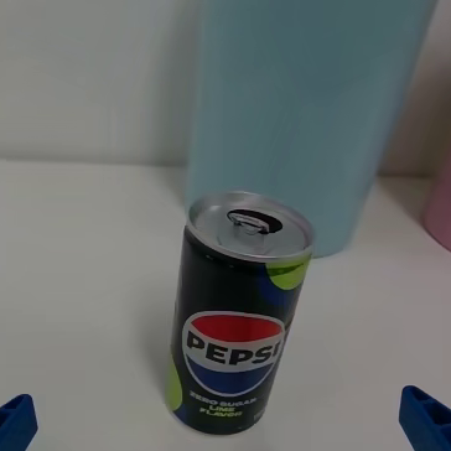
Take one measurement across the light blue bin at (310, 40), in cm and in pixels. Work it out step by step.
Real span ~ 14.6 cm
Edges: (205, 21), (404, 95)
Span in the image = sqrt((404 - 205)**2 + (95 - 21)**2) = 212 px
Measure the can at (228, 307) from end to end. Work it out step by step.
Real span ~ 11.2 cm
Edges: (194, 428), (260, 196)
Span in the image = sqrt((260 - 194)**2 + (428 - 196)**2) = 241 px
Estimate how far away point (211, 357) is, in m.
0.204
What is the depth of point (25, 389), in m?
0.240
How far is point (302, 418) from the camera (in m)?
0.248
